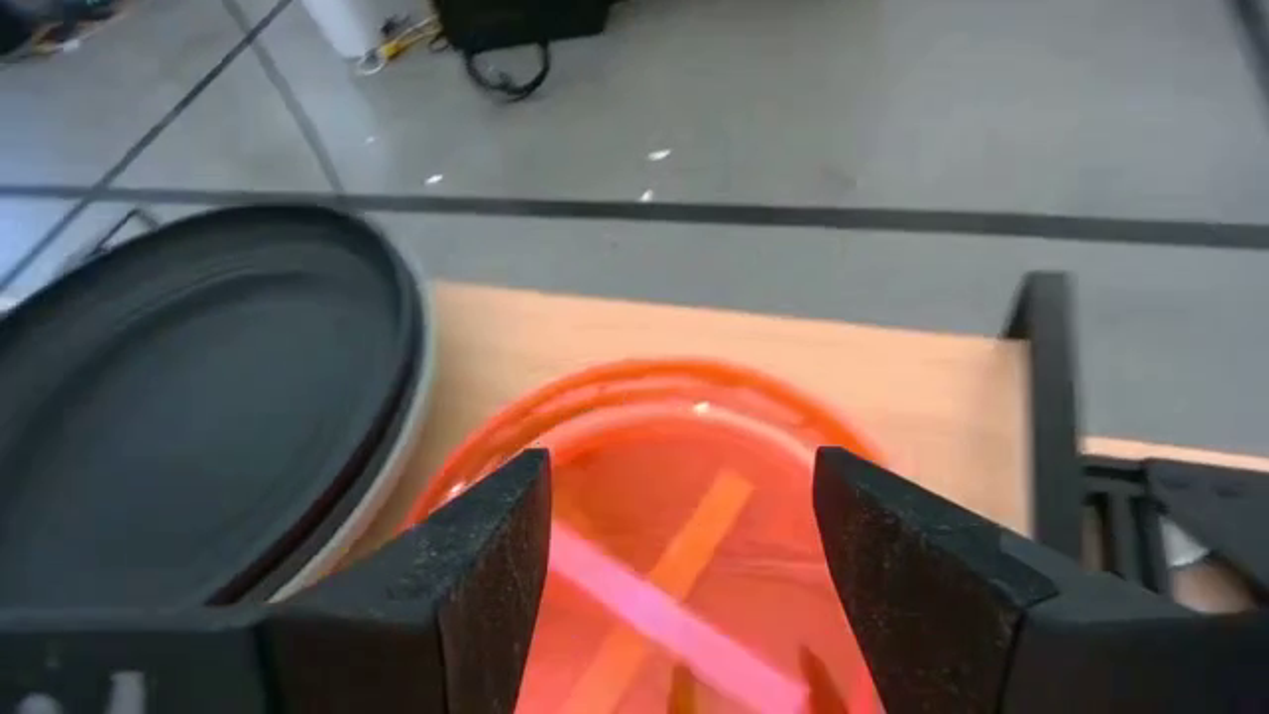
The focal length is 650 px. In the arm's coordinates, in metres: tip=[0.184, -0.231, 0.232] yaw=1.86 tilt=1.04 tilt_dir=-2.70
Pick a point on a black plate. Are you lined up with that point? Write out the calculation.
Black plate: pixel (209, 357)
Where the gripper would land if it went straight down: (743, 613)
Gap right in the picture ≈ -0.210 m
Gap up in the picture ≈ 0.112 m
Picture right, in the arm's axes = (cos(yaw), sin(yaw)) = (cos(1.86), sin(1.86)) = (-0.285, 0.958)
Picture up, in the arm's axes = (-sin(yaw), cos(yaw)) = (-0.958, -0.285)
Move = gap right × picture right + gap up × picture up = -0.210 × (-0.285, 0.958) + 0.112 × (-0.958, -0.285) = (-0.047, -0.233) m
Goal = tip + move = (0.184, -0.231) + (-0.047, -0.233) = (0.137, -0.464) m
Length of the move = √((-0.047)² + (-0.233)²) = 0.238 m
Lined up (within 0.02 m)? 0.238 ≥ 0.02, so no
